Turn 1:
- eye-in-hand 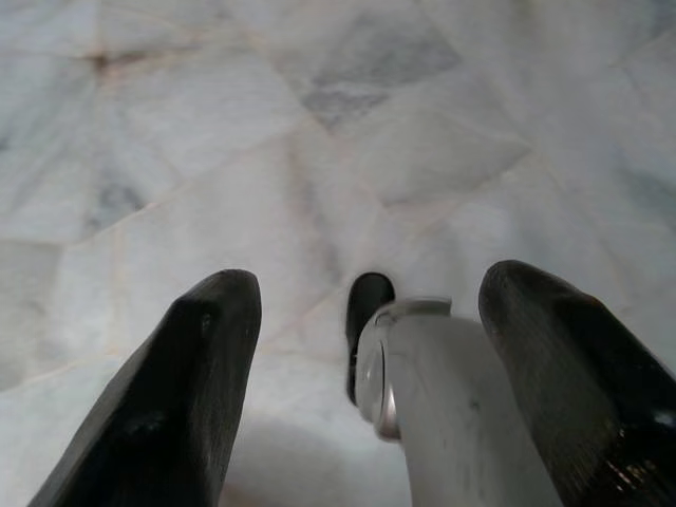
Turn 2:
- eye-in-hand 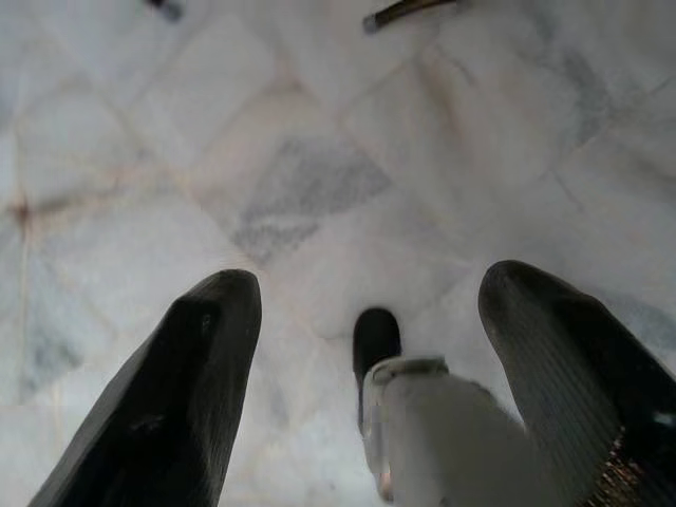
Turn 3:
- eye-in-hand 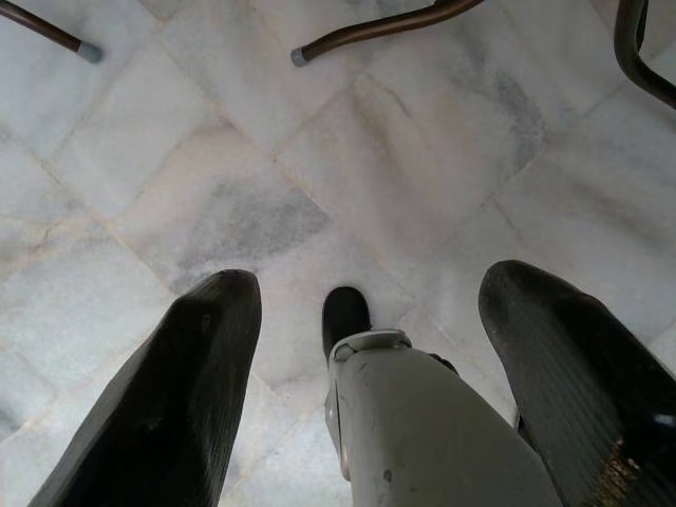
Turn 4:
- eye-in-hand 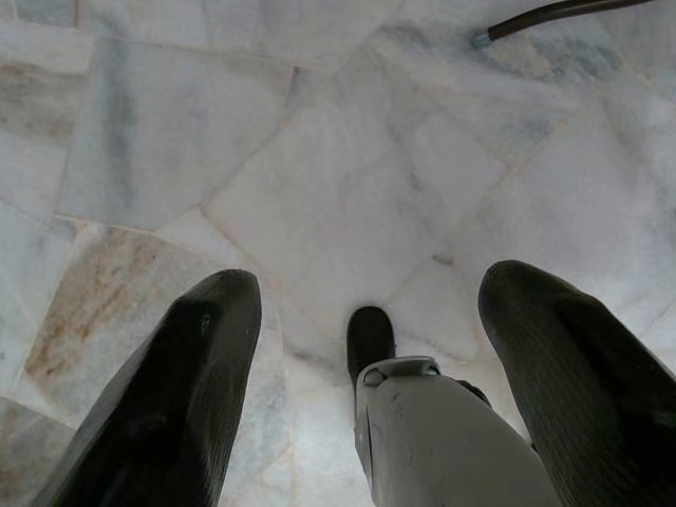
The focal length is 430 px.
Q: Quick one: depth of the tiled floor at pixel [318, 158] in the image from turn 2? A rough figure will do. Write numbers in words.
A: sixty-eight centimetres
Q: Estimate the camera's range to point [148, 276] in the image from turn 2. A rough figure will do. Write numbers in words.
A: sixty-eight centimetres
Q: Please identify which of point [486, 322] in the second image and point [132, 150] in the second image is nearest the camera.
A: point [486, 322] in the second image
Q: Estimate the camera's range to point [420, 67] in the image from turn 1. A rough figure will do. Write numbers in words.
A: sixty-nine centimetres
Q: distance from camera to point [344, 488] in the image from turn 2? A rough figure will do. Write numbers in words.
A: sixty-four centimetres
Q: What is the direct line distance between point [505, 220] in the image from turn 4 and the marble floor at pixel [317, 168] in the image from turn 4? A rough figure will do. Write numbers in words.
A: thirty centimetres
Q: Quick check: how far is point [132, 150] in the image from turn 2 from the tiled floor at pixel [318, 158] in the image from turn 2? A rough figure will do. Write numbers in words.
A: thirty centimetres
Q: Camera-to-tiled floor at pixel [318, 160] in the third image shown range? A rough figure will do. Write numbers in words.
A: sixty-six centimetres
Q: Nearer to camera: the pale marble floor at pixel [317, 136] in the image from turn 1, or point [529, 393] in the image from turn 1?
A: point [529, 393] in the image from turn 1
